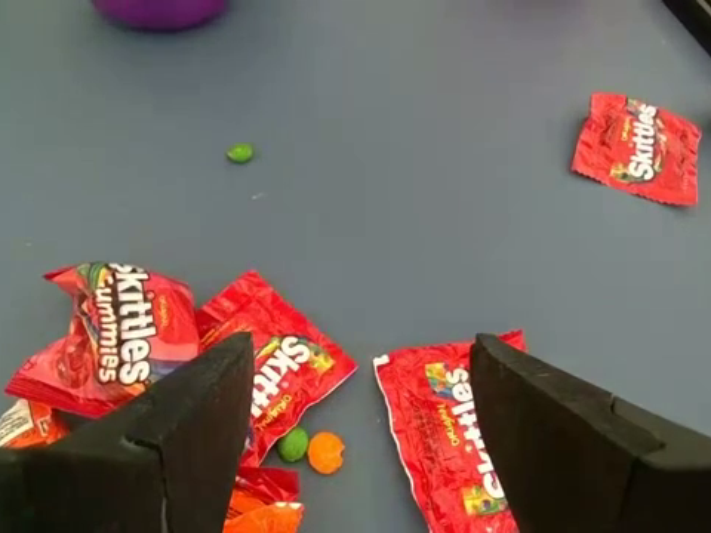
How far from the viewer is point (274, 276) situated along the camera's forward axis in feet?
0.810

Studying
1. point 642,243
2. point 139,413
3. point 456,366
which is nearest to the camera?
point 139,413

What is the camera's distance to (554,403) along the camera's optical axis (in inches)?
3.01

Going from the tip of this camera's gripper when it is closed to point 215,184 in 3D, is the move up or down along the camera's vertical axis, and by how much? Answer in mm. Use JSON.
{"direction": "up", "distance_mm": 67}

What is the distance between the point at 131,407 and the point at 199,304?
174 millimetres

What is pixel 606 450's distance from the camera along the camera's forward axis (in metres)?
0.066

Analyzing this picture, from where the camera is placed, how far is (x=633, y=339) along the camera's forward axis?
252mm

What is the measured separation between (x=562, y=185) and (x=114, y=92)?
0.971 feet

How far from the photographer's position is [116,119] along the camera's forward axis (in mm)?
295

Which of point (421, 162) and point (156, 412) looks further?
point (421, 162)

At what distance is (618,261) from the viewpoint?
278mm

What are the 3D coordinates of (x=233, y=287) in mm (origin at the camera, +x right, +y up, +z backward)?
(-61, -11, -234)

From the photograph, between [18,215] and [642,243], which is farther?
[642,243]

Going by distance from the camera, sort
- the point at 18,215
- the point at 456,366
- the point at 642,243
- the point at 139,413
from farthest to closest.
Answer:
the point at 642,243 > the point at 18,215 > the point at 456,366 > the point at 139,413

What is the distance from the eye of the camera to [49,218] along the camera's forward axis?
0.822 ft

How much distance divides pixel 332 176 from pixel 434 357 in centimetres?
12.5

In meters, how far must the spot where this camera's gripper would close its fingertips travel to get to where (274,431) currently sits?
0.109

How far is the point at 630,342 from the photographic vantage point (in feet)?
0.822

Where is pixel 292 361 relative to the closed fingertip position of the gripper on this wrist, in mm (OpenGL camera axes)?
(-31, -24, -104)

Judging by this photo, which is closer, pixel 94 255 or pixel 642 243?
pixel 94 255

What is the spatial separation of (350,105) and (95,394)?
9.29 inches

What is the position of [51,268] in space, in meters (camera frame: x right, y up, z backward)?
(-0.157, -0.001, -0.234)

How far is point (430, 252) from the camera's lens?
26.7 cm

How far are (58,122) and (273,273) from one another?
0.178m

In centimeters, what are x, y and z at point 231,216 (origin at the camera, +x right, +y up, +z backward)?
(-7.0, 2.8, -26.4)

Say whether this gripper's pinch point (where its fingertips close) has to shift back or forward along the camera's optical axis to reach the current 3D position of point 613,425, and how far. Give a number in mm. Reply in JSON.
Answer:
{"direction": "back", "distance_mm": 41}

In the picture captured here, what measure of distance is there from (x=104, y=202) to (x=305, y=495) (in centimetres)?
19.0
